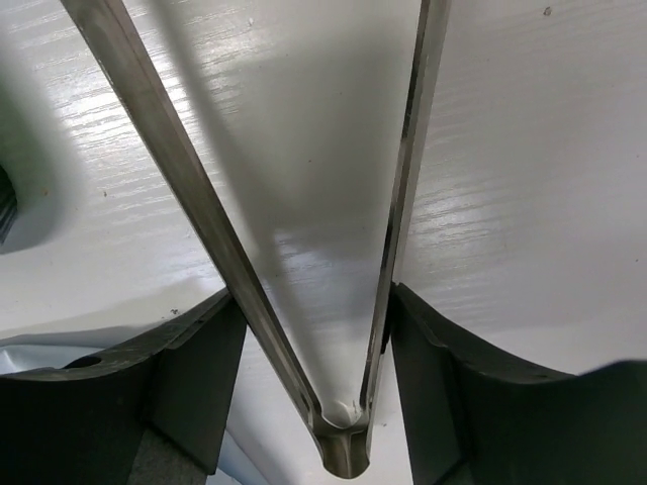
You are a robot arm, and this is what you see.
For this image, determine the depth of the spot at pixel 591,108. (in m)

Around 0.113m

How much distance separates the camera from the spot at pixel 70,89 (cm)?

Around 11.1cm

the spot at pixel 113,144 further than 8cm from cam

Yep

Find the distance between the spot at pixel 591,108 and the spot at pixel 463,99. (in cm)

Around 3.8cm

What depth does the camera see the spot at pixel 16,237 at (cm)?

Around 13.6cm

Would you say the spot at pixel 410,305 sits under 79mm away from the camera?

Nope

